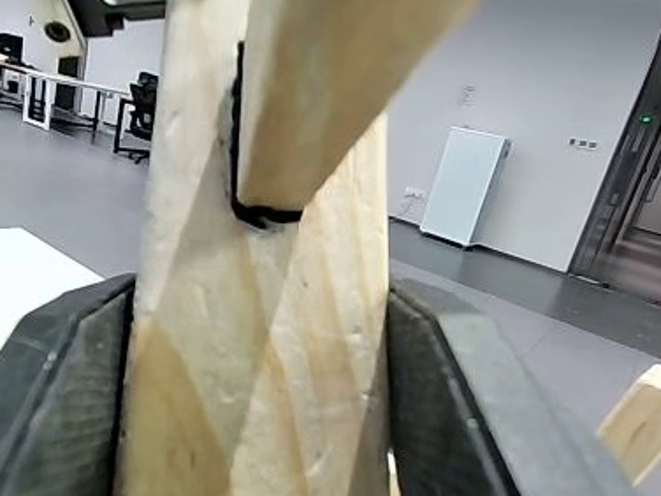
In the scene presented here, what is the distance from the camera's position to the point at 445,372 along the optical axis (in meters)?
0.07

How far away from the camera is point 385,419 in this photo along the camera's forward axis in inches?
3.59

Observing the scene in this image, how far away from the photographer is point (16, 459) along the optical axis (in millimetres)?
56

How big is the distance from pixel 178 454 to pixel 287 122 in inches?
2.06

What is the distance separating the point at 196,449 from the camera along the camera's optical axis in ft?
0.26

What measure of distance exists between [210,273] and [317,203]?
0.070 ft

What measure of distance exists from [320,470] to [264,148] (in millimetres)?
51

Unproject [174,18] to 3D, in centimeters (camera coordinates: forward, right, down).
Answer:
(8.9, -2.7, -3.9)

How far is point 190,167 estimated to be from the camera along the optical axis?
85mm

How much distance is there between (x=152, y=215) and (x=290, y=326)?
0.096ft

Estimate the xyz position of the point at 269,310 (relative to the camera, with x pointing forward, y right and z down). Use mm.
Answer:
(85, -10, 10)

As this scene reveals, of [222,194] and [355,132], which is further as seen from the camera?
[222,194]

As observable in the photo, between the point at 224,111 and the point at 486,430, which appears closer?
the point at 486,430

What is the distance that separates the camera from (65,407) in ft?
0.22

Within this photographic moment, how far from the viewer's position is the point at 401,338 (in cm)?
8.8

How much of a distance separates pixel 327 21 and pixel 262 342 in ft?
0.16

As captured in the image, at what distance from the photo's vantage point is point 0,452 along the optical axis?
5.5 centimetres

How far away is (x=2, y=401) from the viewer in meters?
0.06

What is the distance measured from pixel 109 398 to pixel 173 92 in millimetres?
51

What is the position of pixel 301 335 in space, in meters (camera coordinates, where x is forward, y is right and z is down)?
(0.086, -0.005, 0.014)
